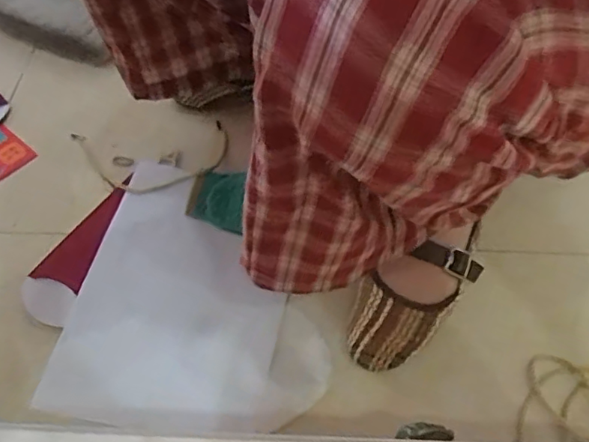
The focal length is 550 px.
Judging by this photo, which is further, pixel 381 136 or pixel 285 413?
pixel 285 413

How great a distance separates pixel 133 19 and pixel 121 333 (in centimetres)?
31.1

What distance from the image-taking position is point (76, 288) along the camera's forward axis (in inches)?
22.49

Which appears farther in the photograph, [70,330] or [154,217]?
[154,217]

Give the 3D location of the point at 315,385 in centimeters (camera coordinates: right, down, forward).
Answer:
(1.9, 15.4, 51.7)

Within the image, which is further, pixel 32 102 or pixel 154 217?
pixel 32 102

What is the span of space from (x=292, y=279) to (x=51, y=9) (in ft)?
1.901

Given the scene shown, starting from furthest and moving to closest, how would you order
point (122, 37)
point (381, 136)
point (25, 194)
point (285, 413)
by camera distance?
1. point (25, 194)
2. point (122, 37)
3. point (285, 413)
4. point (381, 136)

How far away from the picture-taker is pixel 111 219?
0.614m

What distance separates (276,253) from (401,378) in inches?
7.72

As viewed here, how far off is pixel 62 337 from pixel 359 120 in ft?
1.451

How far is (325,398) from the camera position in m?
0.510

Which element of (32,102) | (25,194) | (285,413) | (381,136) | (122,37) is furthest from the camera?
(32,102)

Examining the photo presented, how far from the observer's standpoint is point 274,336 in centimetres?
54.2

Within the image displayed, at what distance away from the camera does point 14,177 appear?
2.151 feet

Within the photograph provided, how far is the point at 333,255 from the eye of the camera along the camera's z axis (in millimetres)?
401

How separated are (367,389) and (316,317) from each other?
85 millimetres

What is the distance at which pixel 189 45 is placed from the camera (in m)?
0.606

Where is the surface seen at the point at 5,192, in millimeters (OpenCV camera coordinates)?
(-337, -34, 645)

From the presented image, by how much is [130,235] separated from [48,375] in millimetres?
159

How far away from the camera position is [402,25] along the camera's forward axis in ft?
0.625

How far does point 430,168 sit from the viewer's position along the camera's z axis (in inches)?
9.54

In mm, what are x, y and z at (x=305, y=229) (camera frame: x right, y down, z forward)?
(8, 6, 385)
